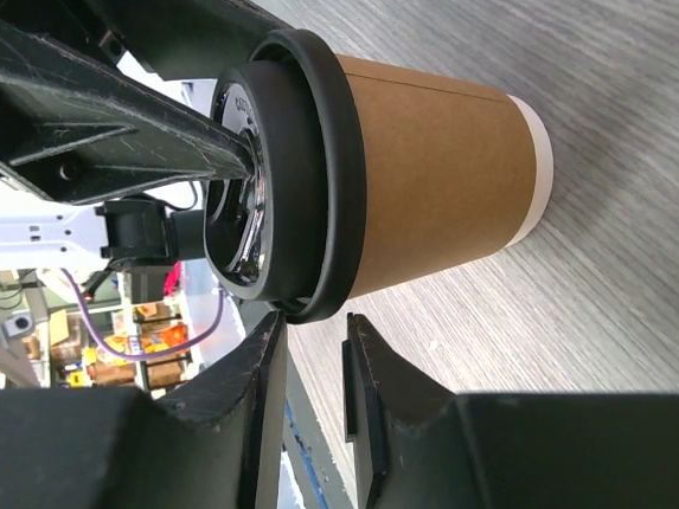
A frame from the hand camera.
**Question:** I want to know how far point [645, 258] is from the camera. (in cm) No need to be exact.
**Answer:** 14

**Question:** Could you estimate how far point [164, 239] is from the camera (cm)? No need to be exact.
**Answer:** 53

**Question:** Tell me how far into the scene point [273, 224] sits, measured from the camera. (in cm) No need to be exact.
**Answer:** 11

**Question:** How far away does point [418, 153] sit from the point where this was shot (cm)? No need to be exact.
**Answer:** 12

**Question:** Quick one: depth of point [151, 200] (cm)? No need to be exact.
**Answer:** 53

